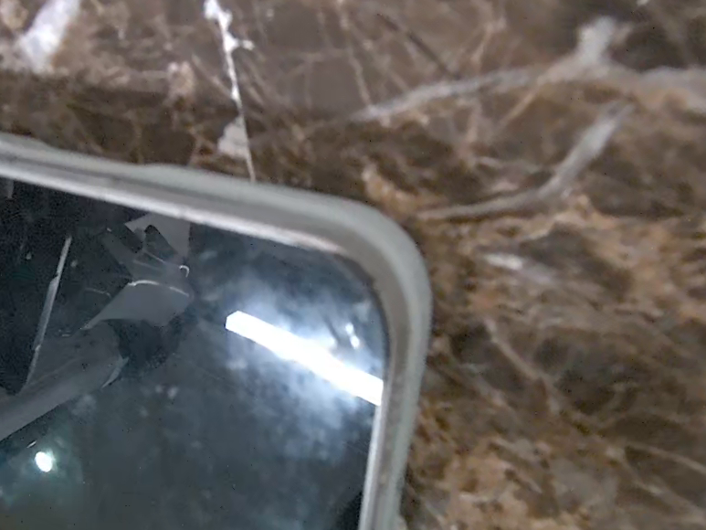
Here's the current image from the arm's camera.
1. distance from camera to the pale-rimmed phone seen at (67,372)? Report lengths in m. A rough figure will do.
0.09
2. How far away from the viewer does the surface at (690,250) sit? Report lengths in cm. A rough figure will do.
8
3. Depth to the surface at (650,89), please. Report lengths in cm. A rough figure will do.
7
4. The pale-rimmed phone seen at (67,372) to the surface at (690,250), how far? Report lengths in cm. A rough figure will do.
9
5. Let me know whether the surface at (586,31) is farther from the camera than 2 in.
yes
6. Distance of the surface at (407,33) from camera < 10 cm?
yes
